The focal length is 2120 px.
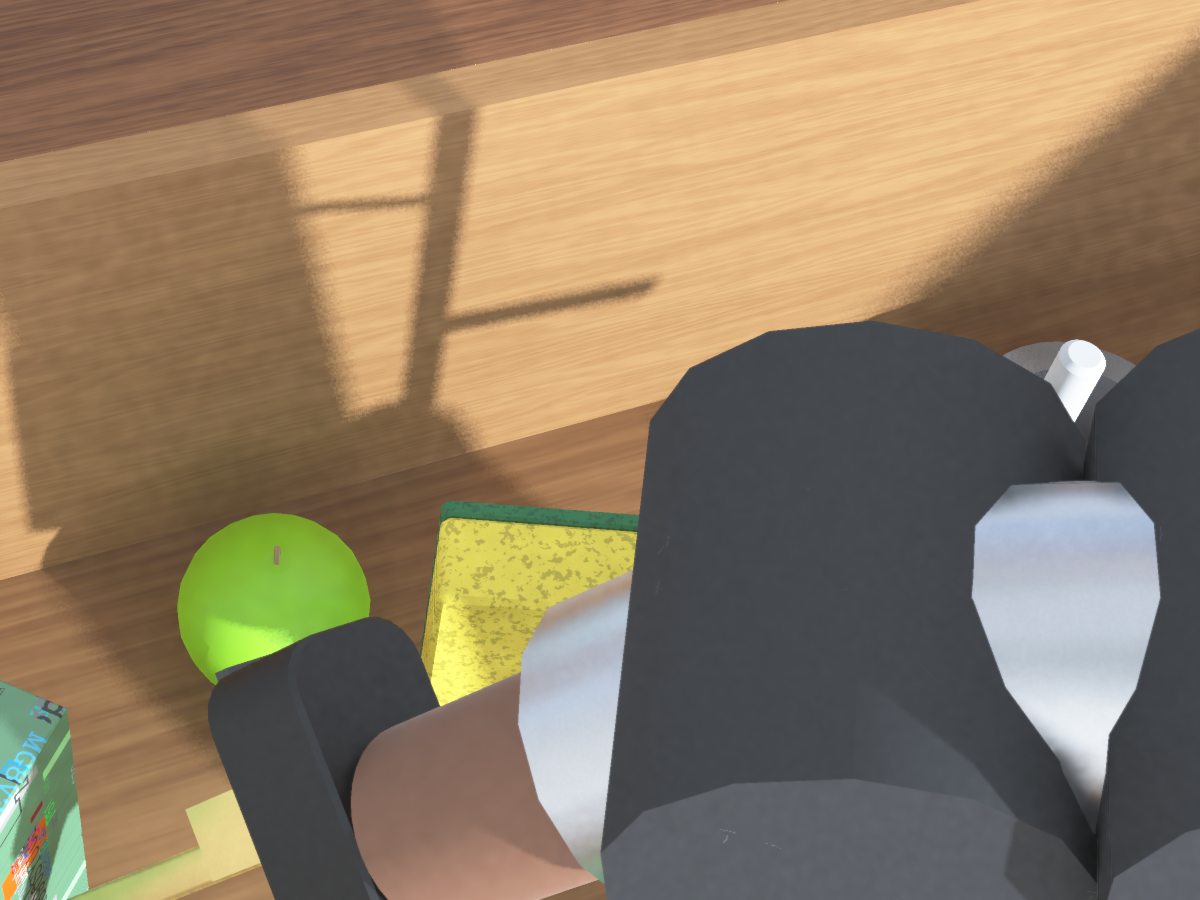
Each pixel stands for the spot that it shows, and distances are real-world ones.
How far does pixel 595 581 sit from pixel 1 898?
0.206m

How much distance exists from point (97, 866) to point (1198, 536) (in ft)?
1.712

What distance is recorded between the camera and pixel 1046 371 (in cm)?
97.5

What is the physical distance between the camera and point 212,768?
0.852 metres

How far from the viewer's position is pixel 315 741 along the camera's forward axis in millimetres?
566

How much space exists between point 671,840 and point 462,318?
17.57 inches

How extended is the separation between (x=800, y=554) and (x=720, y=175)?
1.407 feet

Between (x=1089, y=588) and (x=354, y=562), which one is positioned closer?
(x=1089, y=588)

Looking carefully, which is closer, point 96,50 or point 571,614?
point 571,614

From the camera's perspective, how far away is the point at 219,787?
2.783ft

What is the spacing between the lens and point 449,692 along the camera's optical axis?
710 mm

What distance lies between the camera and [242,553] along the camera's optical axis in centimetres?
83.1

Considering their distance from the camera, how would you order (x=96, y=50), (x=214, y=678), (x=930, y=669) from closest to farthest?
(x=930, y=669), (x=214, y=678), (x=96, y=50)

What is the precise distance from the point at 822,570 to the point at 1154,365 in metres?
0.088

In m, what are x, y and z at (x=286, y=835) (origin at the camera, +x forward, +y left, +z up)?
(0.575, 0.085, -0.104)

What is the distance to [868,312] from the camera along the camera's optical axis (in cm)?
100.4

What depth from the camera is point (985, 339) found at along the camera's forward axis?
104.2cm

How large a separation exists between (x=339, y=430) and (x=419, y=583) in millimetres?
75

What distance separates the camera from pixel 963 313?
1044 mm

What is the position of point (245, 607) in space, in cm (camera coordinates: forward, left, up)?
(82.1, 13.7, -6.1)

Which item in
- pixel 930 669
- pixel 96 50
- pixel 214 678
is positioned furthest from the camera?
pixel 96 50

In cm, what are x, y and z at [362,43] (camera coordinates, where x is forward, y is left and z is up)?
(206.2, 23.0, 39.4)

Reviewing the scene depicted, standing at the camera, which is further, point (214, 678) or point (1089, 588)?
point (214, 678)
